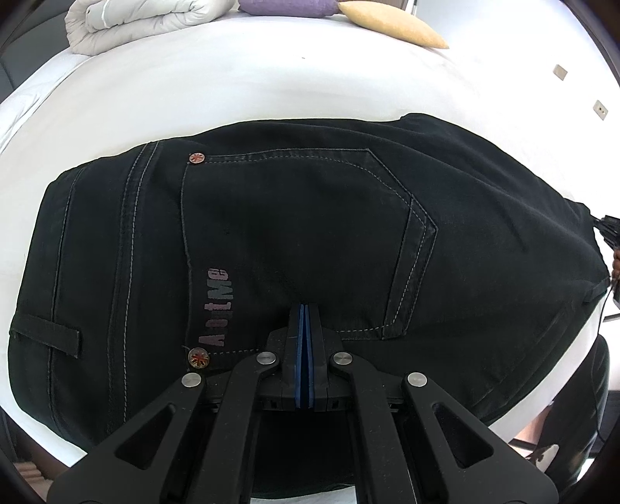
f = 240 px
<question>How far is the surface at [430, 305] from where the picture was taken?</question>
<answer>14.7 centimeters.</answer>
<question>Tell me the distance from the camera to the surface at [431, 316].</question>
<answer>14.6 centimeters.</answer>
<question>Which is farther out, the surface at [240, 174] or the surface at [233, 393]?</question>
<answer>The surface at [240, 174].</answer>
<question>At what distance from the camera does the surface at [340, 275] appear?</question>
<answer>14.6 centimeters.</answer>
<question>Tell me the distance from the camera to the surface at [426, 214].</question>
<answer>16.3 centimeters.</answer>
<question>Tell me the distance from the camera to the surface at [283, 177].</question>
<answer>16.3 centimeters.</answer>
